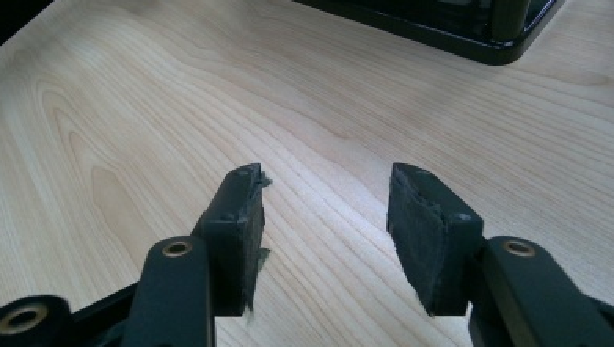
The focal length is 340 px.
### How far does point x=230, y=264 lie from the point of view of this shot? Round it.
7 centimetres

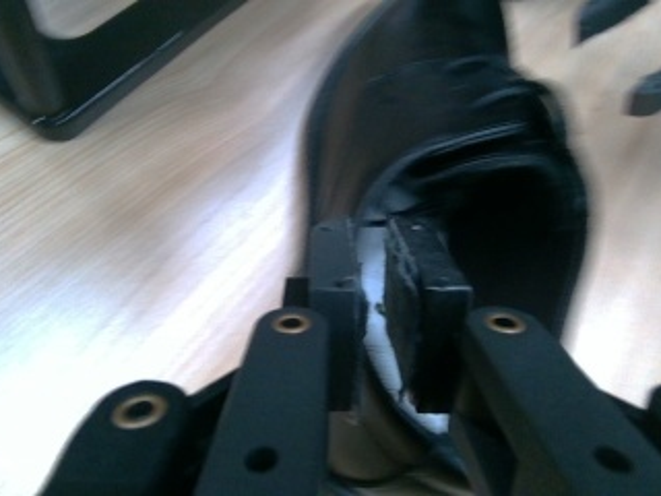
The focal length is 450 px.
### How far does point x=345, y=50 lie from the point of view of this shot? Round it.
26 centimetres

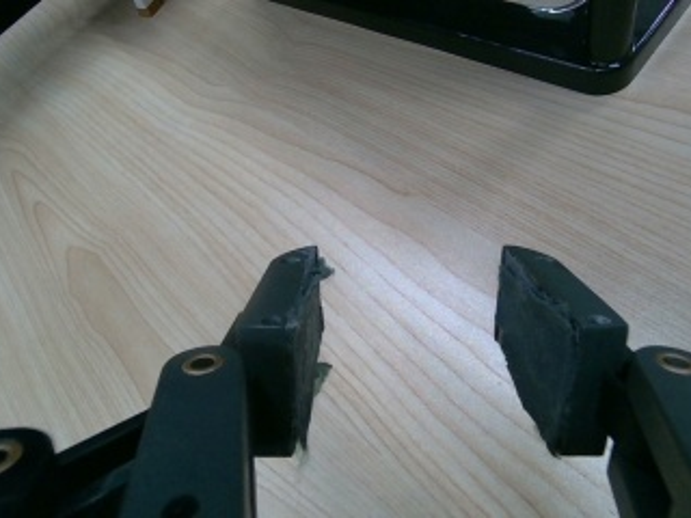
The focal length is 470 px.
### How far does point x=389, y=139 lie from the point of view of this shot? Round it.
22 centimetres

